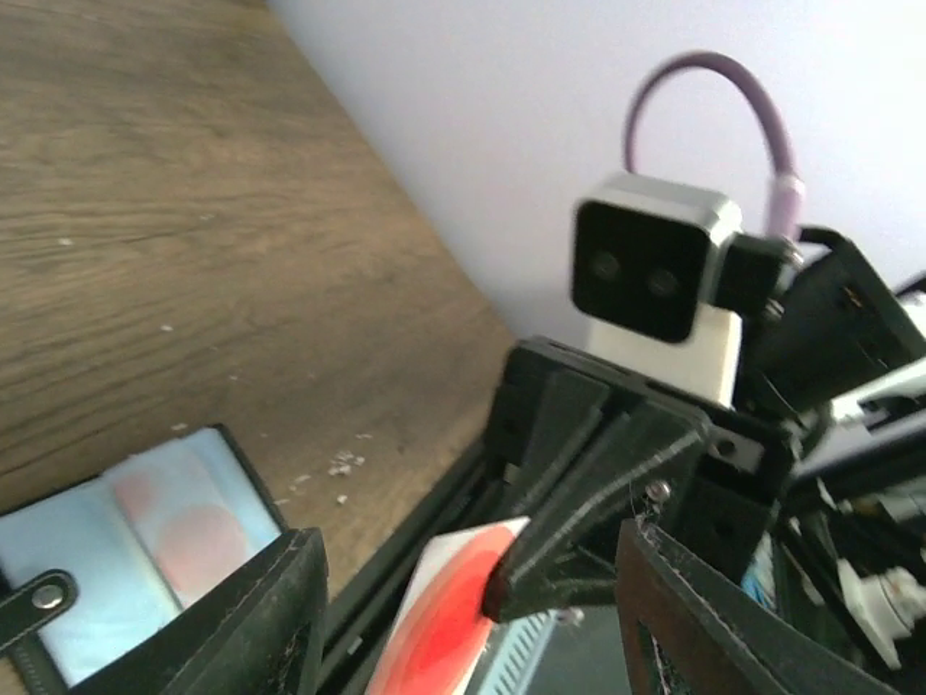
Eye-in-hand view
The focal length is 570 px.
Relative to the fingertips, the closer of the reddish credit card at column 439, row 637 and the black stitched strap at column 26, row 608 is the reddish credit card.
